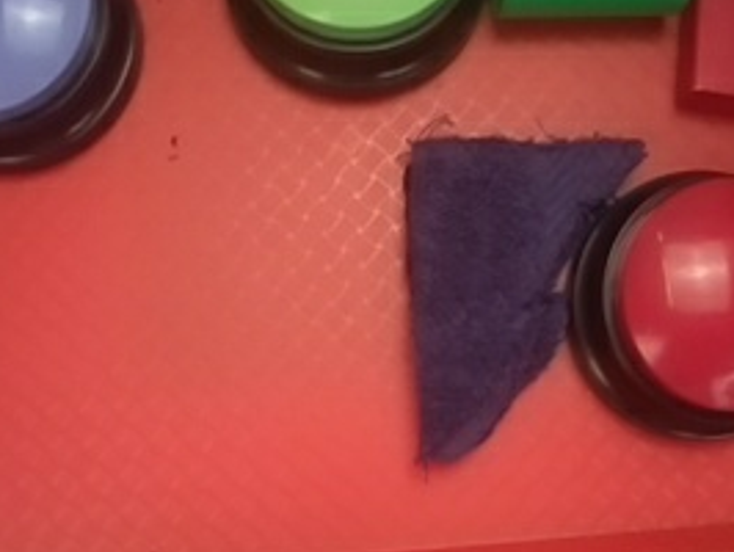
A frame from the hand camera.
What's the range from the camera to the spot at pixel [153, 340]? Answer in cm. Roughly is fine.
31

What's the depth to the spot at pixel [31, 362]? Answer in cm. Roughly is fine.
30

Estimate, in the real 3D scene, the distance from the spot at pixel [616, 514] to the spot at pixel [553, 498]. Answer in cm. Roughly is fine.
2

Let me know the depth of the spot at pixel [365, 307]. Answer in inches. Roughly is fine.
12

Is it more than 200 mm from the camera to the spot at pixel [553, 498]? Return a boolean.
True

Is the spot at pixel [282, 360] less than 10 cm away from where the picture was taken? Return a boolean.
False

